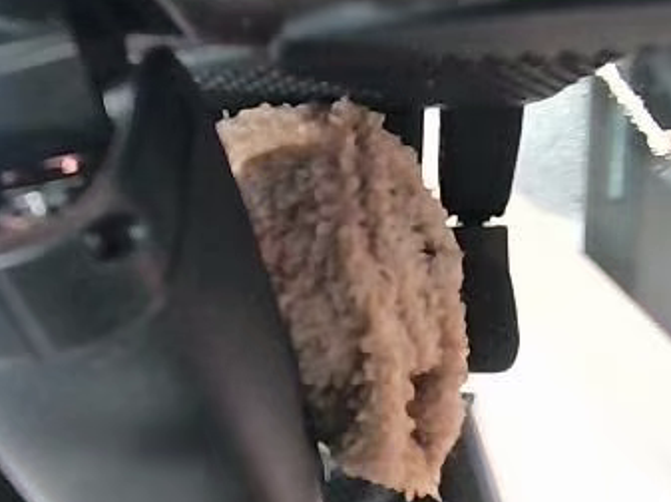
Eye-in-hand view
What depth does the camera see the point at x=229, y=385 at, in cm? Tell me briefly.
Looks like 6.8 centimeters.
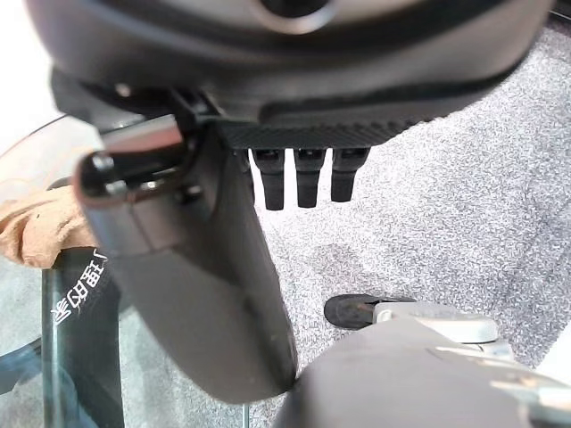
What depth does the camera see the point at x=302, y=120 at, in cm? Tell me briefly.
Looks like 5.8 centimeters.
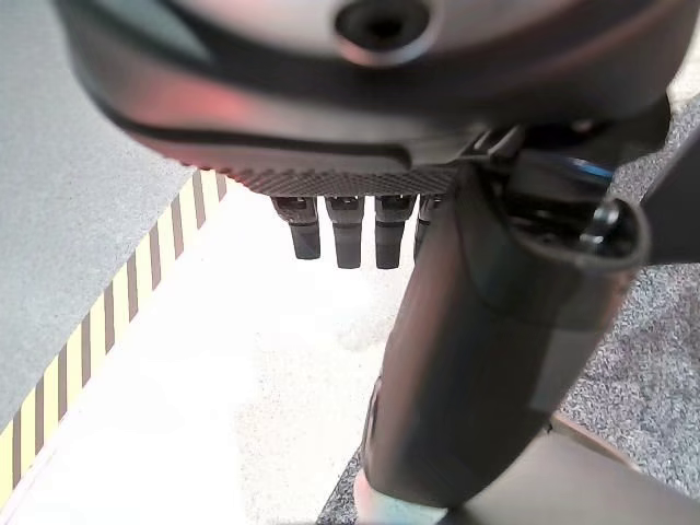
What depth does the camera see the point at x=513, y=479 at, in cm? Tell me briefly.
Looks like 11.4 centimeters.
